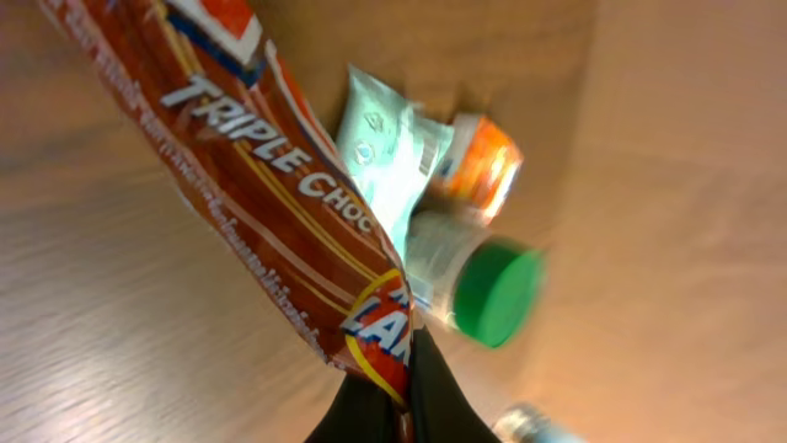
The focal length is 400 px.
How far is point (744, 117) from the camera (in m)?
0.312
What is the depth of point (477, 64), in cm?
27.5
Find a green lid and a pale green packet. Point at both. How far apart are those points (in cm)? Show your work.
Green lid: at (498, 284), depth ≈ 21.5 cm
Pale green packet: at (391, 142), depth ≈ 20.5 cm
Difference across the image ≈ 9.5 cm
Depth difference = 21.5 - 20.5 = 1.0 cm
Distance = √(difference across the image² + depth difference²) = √(9.5² + 1.0²) = 9.6 cm
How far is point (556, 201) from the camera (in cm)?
43.4
